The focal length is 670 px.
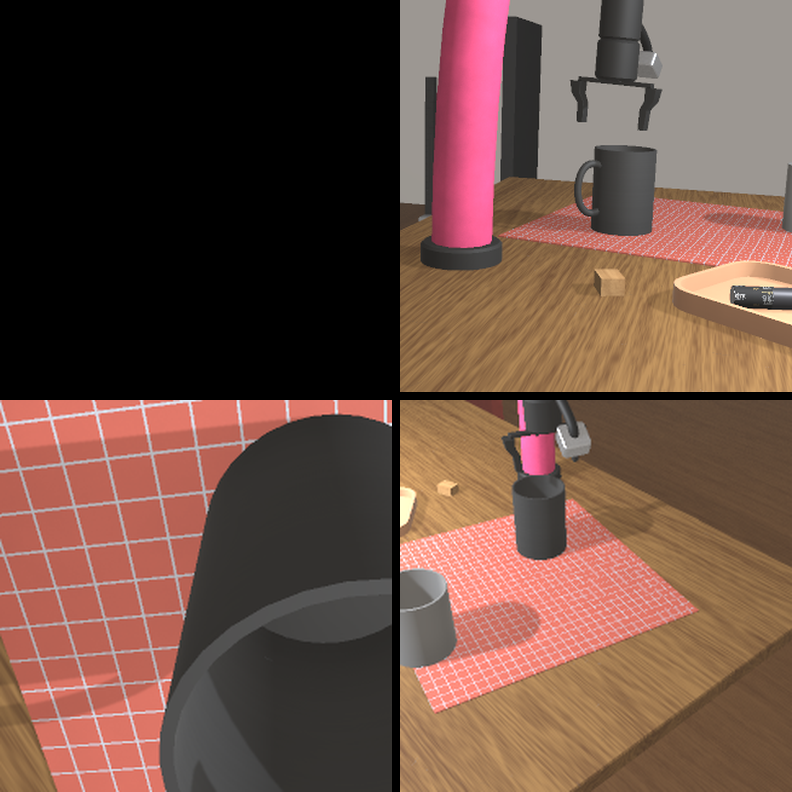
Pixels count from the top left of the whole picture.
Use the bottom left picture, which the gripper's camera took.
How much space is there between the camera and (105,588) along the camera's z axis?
0.818 ft

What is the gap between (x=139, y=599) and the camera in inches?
9.85

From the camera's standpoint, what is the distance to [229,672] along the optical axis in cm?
20.5

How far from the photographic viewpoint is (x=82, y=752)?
0.29 metres

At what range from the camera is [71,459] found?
0.23 m

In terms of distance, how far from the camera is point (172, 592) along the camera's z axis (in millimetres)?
247

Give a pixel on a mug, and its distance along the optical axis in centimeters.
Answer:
(363, 688), 21.9 centimeters

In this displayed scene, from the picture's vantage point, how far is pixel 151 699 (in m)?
0.27
